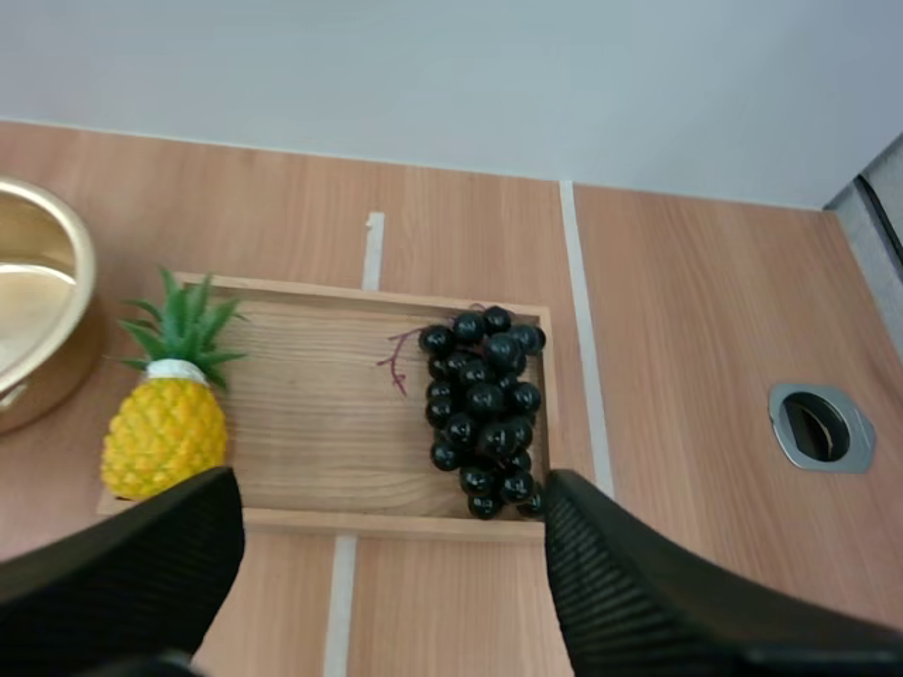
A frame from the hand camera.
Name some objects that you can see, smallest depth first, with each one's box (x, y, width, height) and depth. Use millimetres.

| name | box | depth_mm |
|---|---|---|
| yellow toy pineapple | [102, 269, 142, 230] | 276 |
| gold metal pot | [0, 176, 106, 257] | 286 |
| black grape bunch | [419, 306, 127, 214] | 305 |
| wooden tray | [212, 278, 347, 264] | 354 |

